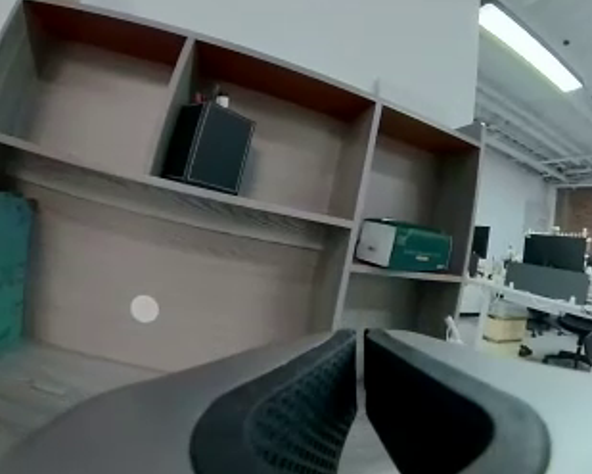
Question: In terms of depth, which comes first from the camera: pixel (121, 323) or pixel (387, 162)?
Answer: Pixel (121, 323).

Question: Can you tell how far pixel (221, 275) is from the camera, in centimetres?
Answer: 52.9 centimeters.

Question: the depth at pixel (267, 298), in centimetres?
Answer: 55.2 centimeters.

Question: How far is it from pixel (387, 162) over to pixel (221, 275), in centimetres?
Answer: 39.8 centimeters.

